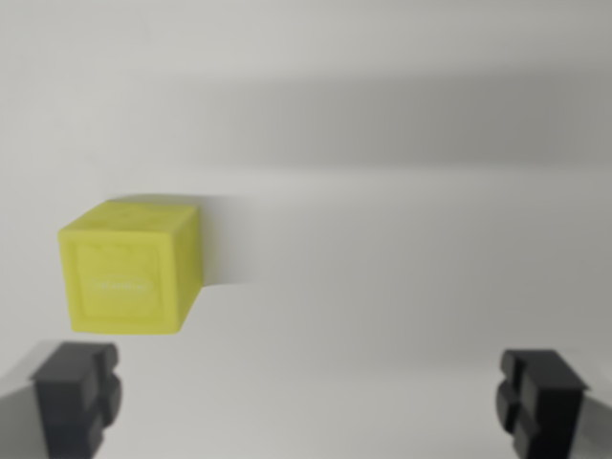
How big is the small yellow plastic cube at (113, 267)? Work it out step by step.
Physical span ~ 7.1 cm
Edge pixels: (63, 267), (201, 267)
Apparent span = 201 - 63 = 138 px
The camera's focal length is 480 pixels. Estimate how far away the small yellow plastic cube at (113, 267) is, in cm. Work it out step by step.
Depth = focal length * physical span / apparent span = 480 * 7.1 / 138 = 24.7 cm
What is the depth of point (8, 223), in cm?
28.6
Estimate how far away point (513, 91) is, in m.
0.26
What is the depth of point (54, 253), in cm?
29.2
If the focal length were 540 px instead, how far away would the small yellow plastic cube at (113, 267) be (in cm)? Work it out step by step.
Depth = focal length * physical span / apparent span = 540 * 7.1 / 138 = 27.8 cm
